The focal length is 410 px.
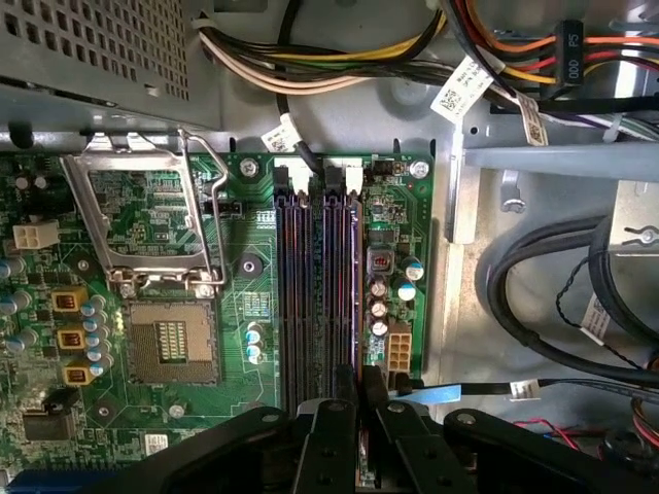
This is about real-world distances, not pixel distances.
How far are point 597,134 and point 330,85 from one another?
0.383 feet

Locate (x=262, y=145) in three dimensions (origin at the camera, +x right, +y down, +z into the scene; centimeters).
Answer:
(-3.0, -4.7, 17.8)

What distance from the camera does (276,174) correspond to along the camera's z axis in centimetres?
15.5

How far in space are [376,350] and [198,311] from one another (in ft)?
0.272

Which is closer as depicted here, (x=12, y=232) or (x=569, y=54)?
(x=569, y=54)

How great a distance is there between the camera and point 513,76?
138 mm

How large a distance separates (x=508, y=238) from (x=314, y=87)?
0.372ft

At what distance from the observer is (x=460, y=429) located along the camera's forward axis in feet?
0.328

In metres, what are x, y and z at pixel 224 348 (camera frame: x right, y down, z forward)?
(-0.050, 0.046, 0.192)

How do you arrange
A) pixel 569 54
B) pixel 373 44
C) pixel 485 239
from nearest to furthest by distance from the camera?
pixel 569 54, pixel 373 44, pixel 485 239

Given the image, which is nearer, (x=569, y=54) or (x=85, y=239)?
(x=569, y=54)

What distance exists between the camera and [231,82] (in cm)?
17.3

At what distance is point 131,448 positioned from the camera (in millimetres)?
204

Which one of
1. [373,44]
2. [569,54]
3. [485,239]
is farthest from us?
[485,239]

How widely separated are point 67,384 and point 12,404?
3.7 centimetres

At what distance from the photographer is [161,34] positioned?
0.114 meters

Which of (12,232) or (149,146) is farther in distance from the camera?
(12,232)

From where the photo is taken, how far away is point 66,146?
0.177 metres

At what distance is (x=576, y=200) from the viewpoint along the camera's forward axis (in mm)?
189

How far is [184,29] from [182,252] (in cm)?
8.9

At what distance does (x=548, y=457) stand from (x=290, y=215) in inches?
4.77

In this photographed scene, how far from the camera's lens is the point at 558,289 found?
0.662 feet

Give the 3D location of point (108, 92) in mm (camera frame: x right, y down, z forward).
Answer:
(-48, -34, 87)
